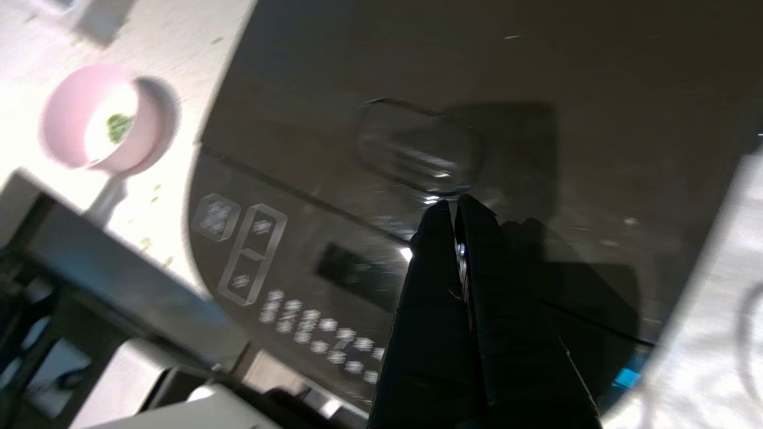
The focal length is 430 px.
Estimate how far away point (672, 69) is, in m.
0.162
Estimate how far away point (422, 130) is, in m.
0.186
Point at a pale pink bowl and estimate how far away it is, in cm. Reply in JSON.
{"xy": [95, 81], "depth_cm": 50.6}
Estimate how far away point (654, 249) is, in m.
0.157
